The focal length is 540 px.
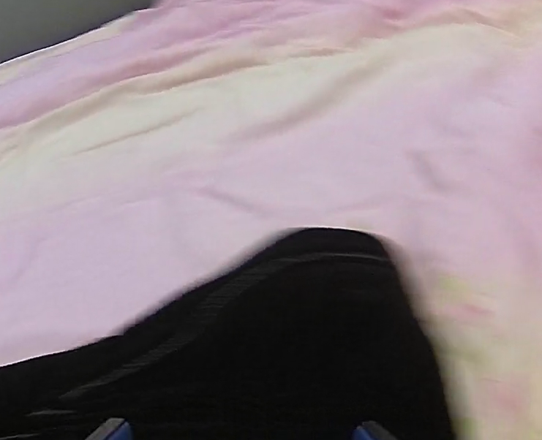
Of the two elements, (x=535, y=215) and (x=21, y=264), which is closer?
(x=535, y=215)

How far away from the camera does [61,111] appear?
1.738 ft

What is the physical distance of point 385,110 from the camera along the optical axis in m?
0.387

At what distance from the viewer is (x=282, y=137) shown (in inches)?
15.51

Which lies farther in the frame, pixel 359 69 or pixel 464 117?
pixel 359 69

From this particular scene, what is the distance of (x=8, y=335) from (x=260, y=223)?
17.8cm

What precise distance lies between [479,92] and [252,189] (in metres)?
0.188

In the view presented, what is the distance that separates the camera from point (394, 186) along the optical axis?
31.9cm

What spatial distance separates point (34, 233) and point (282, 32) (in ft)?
1.057

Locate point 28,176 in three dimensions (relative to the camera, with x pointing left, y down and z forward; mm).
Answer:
(225, -46, 465)

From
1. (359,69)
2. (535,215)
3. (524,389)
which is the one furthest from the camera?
(359,69)

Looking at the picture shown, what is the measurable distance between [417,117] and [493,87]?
7.1 centimetres

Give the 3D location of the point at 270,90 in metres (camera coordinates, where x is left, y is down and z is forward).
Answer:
(0.000, -0.114, 0.459)

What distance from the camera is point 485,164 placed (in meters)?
0.312

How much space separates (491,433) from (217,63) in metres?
0.428

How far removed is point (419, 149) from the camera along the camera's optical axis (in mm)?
342

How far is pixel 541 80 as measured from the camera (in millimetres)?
368

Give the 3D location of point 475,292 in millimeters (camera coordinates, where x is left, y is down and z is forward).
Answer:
(-104, 34, 255)

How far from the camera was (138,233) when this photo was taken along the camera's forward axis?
352mm

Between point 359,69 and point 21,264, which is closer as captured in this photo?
point 21,264

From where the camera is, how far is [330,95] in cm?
42.8

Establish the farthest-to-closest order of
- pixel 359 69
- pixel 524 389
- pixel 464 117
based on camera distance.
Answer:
pixel 359 69 > pixel 464 117 > pixel 524 389

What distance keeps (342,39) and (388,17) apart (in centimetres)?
6.8
